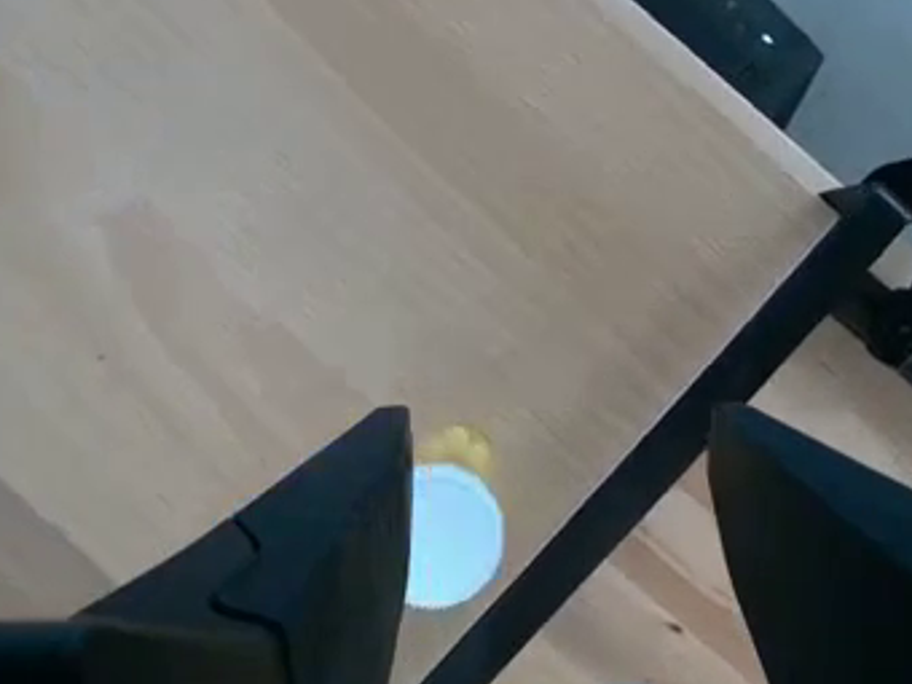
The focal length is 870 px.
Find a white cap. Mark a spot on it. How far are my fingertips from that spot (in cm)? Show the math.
Where the fingertips would meet: pixel (576, 438), depth ≈ 10.9 cm
White cap: pixel (454, 508), depth ≈ 16.3 cm
Ahead = object depth − fingertip depth = 16.3 − 10.9 = 5.4 cm
Right of the fingertips ≈ -1.8 cm
Down from the fingertips ≈ 2.3 cm
Straight-line distance = √(ahead² + right² + down²) = √(5.4² + (-1.8)² + 2.3²) = 6.1 cm
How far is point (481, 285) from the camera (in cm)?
22.4
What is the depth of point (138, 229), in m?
0.223
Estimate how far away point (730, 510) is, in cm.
9.8
